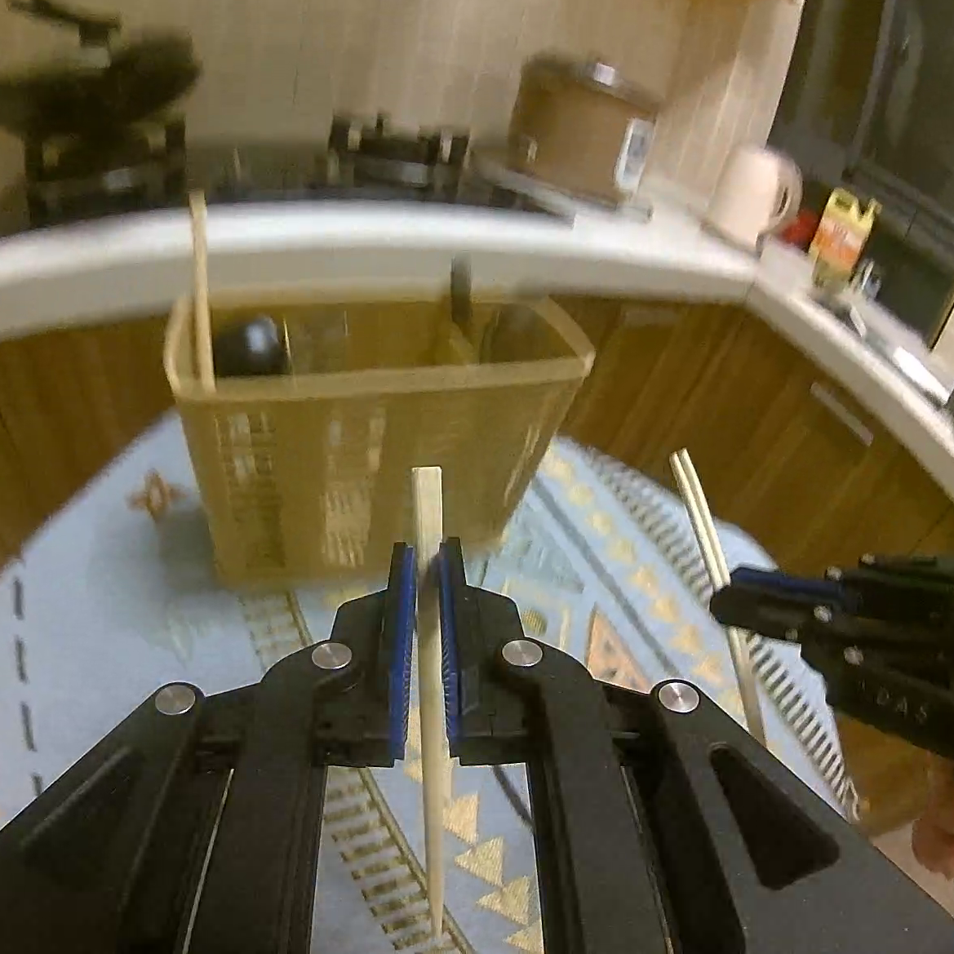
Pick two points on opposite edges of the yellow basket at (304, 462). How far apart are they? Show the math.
True size ≈ 15.2 cm
Edge pixels: (378, 575), (379, 301)
Size in pixels = √((379 - 378)² + (575 - 301)²) = 274 px
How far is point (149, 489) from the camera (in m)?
0.297
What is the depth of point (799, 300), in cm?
69.5
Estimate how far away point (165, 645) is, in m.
0.226
